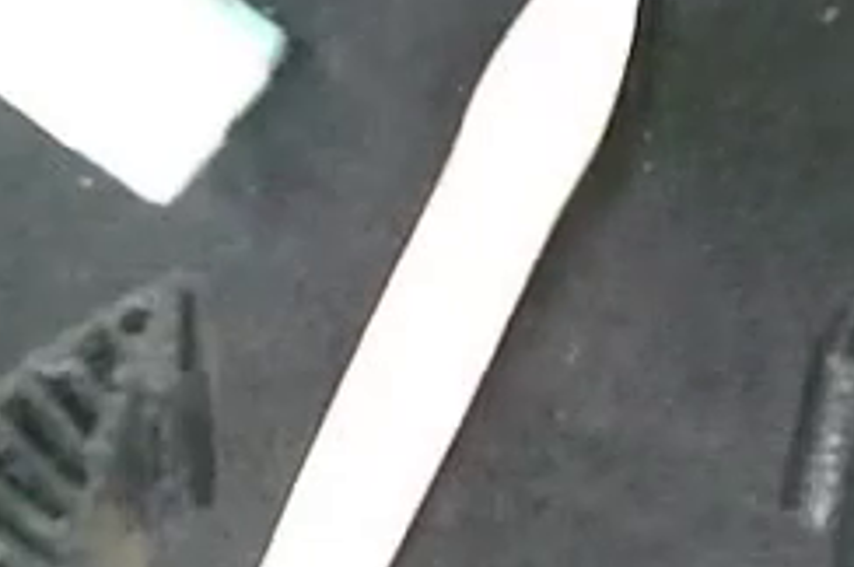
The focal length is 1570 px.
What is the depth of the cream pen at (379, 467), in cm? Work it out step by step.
Real span: about 1.3 cm
Endpoints: (312, 438), (427, 489)
Apparent span = sqrt((427 - 312)^2 + (489 - 438)^2) = 126 px
Distance = focal length * real span / apparent span = 1570 * 1.3 / 126 = 16.2 cm
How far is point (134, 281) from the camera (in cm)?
16.1
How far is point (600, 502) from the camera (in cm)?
16.1
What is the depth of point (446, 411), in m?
0.156
